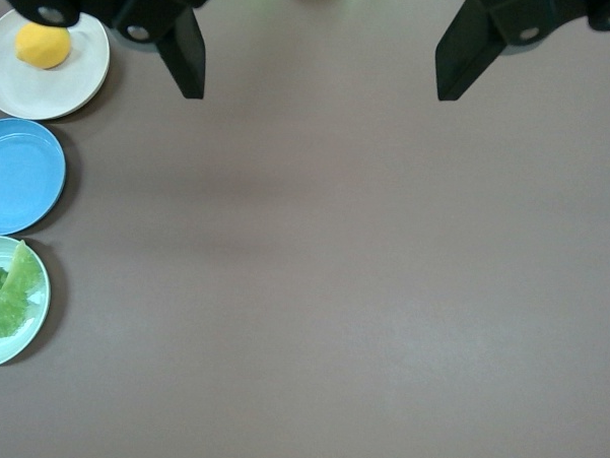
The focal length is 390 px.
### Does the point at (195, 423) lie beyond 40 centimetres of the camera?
Yes.

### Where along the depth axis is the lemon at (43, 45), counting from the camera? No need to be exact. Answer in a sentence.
I'd estimate 65 centimetres.

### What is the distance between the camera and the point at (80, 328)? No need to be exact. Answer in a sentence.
It's 60 centimetres away.

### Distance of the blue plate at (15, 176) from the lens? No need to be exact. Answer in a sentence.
I'd say 63 centimetres.

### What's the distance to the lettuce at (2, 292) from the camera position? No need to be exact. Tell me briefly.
Close to 58 centimetres.

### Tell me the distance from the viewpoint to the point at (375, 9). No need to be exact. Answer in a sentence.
The point at (375, 9) sits about 70 centimetres away.

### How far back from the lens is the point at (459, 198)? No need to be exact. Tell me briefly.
Somewhere near 63 centimetres.

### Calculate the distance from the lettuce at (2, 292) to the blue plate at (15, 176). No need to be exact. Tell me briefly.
Estimated: 19 centimetres.

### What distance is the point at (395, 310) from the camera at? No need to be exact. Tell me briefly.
Roughly 60 centimetres.

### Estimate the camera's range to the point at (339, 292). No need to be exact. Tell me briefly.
Depth: 60 centimetres.

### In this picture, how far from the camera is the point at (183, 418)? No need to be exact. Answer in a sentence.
It's about 57 centimetres away.

